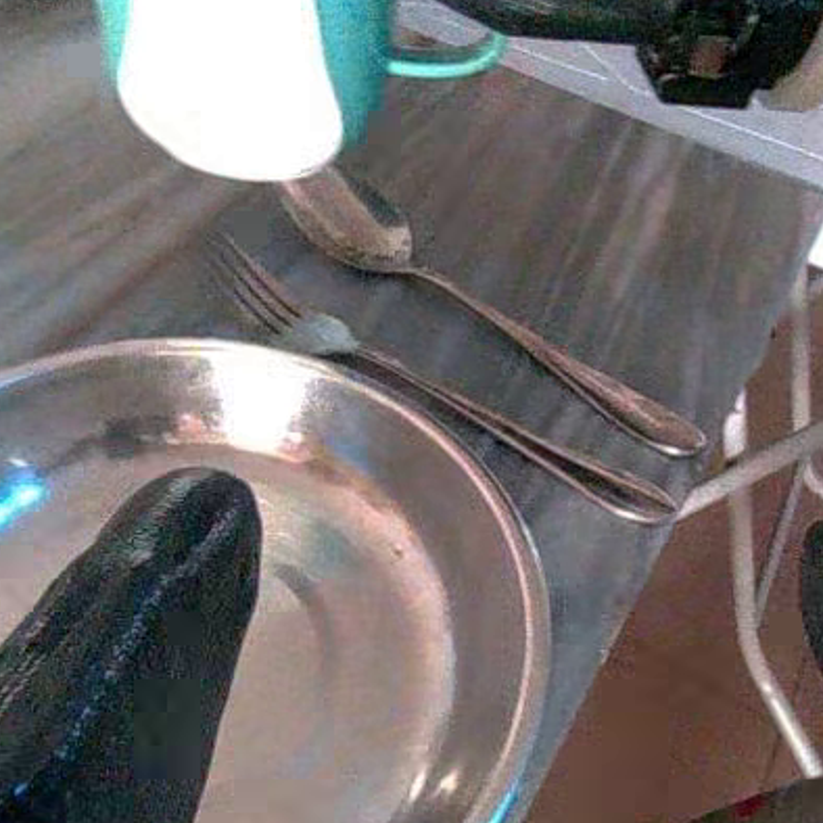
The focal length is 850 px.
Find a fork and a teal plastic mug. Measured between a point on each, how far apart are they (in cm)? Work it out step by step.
Fork: at (303, 331), depth ≈ 27.5 cm
Teal plastic mug: at (251, 76), depth ≈ 18.1 cm
Offset across the image ≈ 4.0 cm
Depth offset = 27.5 - 18.1 = 9.4 cm
Distance = √(offset across the image² + depth offset²) = √(4.0² + 9.4²) = 10.2 cm
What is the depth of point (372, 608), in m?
0.210
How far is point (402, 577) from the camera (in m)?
0.216
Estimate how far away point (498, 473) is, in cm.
25.2
